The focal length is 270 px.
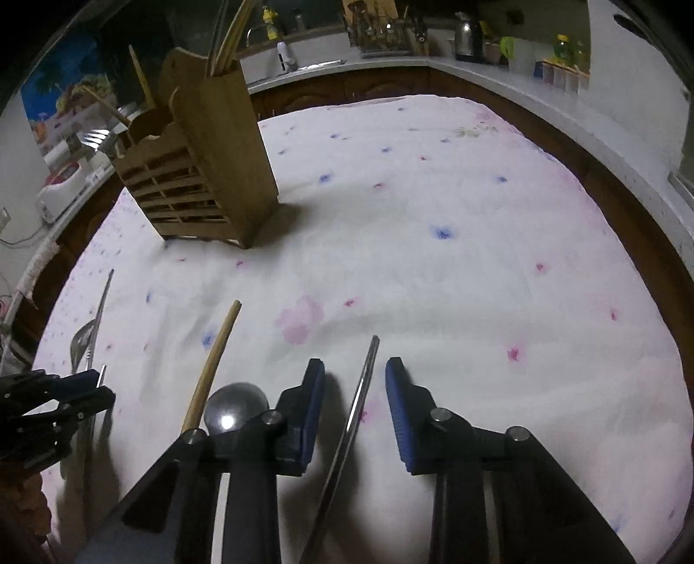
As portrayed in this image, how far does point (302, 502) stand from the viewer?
92mm

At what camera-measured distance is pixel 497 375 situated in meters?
0.113

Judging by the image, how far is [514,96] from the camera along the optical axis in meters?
0.323

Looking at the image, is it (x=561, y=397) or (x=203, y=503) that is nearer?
(x=203, y=503)

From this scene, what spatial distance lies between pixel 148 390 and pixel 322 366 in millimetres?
131

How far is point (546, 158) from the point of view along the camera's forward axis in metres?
0.226

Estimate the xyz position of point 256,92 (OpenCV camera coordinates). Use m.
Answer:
(-0.415, -0.885, 0.851)

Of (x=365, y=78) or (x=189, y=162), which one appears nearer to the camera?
(x=189, y=162)

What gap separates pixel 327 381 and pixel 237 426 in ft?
0.174

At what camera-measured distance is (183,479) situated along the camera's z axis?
0.163 feet

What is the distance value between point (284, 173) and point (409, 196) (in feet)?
0.486

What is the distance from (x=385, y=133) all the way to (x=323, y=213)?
179 millimetres

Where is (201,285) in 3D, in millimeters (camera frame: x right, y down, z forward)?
(-117, -8, 183)

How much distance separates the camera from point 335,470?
10.1 cm

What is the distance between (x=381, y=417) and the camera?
0.113 metres

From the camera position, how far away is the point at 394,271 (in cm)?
16.0

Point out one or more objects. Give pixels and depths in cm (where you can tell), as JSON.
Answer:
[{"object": "wooden chopstick", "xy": [214, 360], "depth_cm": 14.2}, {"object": "spoon", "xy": [236, 405], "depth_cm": 12.2}, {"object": "kitchen counter", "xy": [390, 60]}]

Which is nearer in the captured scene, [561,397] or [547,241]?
[561,397]
